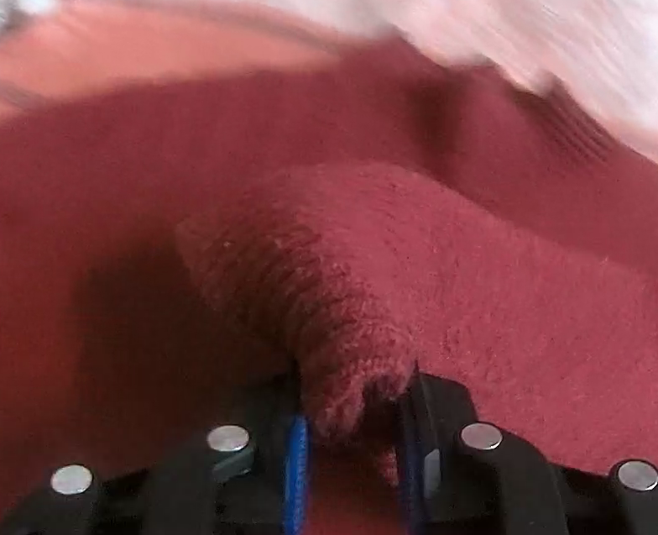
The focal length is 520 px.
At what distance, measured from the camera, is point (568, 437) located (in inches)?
6.28

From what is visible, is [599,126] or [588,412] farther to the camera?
[599,126]

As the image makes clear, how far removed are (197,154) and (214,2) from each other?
14.6 centimetres

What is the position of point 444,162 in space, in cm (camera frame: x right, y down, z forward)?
(5.4, -4.9, 23.4)

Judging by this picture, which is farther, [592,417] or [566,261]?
[566,261]

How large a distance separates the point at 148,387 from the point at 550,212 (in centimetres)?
19.0

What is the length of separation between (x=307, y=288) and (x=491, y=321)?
0.265ft

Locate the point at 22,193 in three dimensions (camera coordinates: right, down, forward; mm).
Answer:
(-144, -30, 209)

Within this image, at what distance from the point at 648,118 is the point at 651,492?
1.008 feet

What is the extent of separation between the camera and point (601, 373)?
17.8cm

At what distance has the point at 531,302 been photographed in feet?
0.61

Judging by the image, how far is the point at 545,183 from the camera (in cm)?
23.5

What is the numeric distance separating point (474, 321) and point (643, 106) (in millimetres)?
244

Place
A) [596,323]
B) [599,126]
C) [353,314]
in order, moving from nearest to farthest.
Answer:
1. [353,314]
2. [596,323]
3. [599,126]

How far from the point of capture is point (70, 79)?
26.2cm

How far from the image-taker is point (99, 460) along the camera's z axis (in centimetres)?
16.0

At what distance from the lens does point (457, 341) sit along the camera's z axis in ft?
0.54

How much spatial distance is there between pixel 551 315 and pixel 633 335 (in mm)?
44

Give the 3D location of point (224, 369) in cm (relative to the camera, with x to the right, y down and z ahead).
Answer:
(-3.7, 3.7, 18.0)

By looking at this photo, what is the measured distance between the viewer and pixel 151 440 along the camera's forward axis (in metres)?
0.17

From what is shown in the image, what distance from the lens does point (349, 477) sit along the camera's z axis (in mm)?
167

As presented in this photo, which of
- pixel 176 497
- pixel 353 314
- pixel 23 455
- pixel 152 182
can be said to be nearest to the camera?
pixel 176 497

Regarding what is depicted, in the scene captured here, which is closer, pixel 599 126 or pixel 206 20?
pixel 599 126
